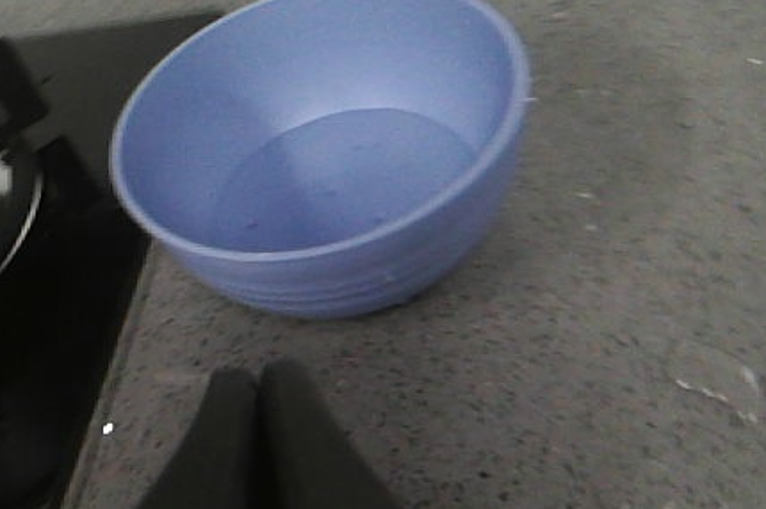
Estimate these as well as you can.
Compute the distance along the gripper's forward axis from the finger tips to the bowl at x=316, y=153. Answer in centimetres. About 26.0 centimetres.
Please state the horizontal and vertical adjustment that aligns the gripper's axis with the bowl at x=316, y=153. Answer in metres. Right 0.025 metres and down 0.046 metres.
